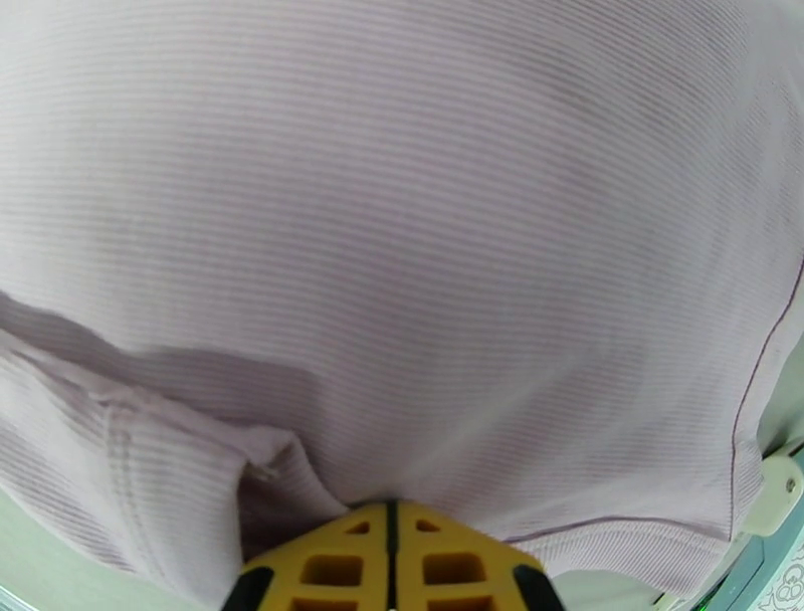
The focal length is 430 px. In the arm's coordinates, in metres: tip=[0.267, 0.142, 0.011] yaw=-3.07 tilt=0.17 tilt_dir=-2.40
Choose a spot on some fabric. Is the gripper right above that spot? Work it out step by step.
Fabric: pixel (402, 222)
Spot straight below the gripper: (407, 517)
Gap right in the picture ≈ 0.000 m
Gap up in the picture ≈ 0.067 m
Picture right, in the arm's axes = (cos(yaw), sin(yaw)) = (cos(-3.07), sin(-3.07)) = (-0.997, -0.072)
Picture up, in the arm's axes = (-sin(yaw), cos(yaw)) = (0.072, -0.997)
Move = gap right · picture right + gap up · picture up = 0.000 · (-0.997, -0.072) + 0.067 · (0.072, -0.997) = (0.005, -0.067) m
Target = tip + move = (0.267, 0.142) + (0.005, -0.067) = (0.272, 0.075) m
Length of the move = √(0.005² + (-0.067)²) = 0.067 m
Lined up (within 0.02 m)? 0.067 ≥ 0.02, so no
